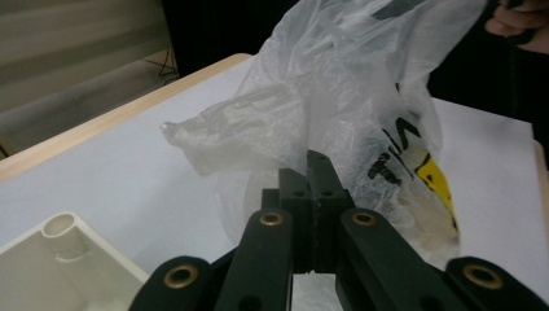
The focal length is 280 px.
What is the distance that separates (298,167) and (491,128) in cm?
44.5

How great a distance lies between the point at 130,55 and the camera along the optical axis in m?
1.547

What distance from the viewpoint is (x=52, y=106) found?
60.01 inches

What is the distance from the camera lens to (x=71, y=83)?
1347 mm

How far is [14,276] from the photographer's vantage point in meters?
0.159

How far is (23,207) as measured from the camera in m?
0.271

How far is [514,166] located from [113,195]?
47.7cm

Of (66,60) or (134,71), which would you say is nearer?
(66,60)

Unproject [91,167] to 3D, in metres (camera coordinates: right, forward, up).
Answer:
(-0.209, 0.318, -0.014)

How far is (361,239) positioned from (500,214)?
31.8 cm

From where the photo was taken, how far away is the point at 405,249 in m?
0.060

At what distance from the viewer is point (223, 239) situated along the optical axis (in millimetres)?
256

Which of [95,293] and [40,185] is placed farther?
[40,185]

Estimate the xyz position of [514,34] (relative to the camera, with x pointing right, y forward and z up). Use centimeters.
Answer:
(28.9, 33.6, 14.6)

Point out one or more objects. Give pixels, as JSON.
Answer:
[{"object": "film", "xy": [336, 78]}]

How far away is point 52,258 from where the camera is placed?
17.2 centimetres

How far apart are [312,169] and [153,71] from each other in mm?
2036

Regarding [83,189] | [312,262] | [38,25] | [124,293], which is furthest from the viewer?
[38,25]
